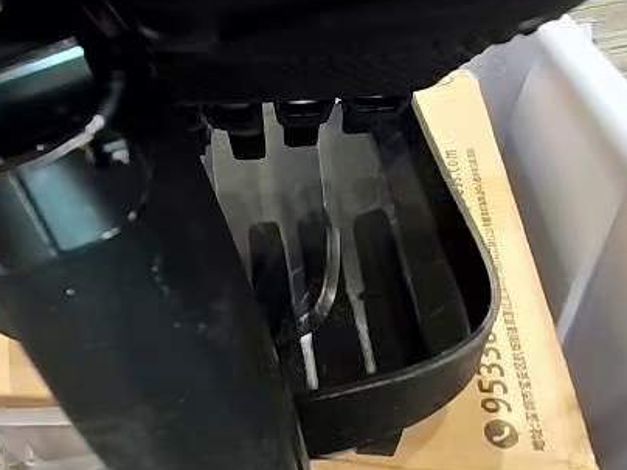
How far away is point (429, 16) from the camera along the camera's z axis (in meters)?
0.06

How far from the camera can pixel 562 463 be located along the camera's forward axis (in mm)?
142

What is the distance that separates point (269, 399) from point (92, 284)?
3.8 cm

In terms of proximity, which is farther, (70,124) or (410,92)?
(410,92)

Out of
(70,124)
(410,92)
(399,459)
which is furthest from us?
(399,459)

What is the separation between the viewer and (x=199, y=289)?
0.220 feet

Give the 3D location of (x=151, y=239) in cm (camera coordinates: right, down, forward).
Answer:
(-2.2, 0.1, 6.1)

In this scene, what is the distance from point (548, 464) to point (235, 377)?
113mm

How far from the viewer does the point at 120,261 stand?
0.193ft

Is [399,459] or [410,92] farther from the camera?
[399,459]

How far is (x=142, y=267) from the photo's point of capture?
61mm

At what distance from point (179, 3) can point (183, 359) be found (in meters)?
0.05

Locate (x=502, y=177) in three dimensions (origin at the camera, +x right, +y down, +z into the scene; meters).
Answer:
(0.088, -0.027, 0.240)

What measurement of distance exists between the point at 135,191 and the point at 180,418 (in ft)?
0.12

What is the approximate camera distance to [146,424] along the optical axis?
0.07 meters

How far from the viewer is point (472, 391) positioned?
0.16 meters

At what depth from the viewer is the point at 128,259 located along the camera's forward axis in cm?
5.9

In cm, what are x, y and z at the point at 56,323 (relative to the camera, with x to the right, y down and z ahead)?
(-3.5, 1.2, 5.9)

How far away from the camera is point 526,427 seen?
0.482ft

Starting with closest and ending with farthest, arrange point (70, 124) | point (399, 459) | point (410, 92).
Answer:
1. point (70, 124)
2. point (410, 92)
3. point (399, 459)

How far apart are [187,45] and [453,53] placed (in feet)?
0.11

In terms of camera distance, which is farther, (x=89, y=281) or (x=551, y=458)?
(x=551, y=458)
